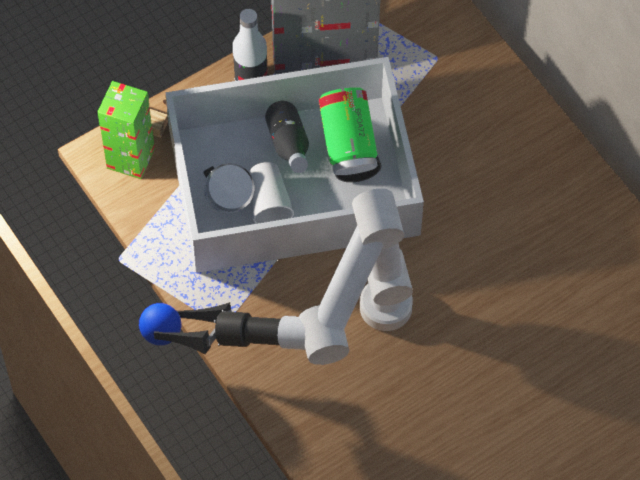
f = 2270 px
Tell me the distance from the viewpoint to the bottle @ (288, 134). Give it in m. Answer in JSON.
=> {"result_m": 3.93}
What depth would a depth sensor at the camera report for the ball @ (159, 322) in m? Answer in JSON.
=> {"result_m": 3.76}
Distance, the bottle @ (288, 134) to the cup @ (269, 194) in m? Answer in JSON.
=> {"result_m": 0.11}
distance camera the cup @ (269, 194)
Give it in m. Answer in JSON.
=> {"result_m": 3.95}
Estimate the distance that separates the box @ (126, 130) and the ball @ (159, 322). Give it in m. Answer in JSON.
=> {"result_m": 0.36}
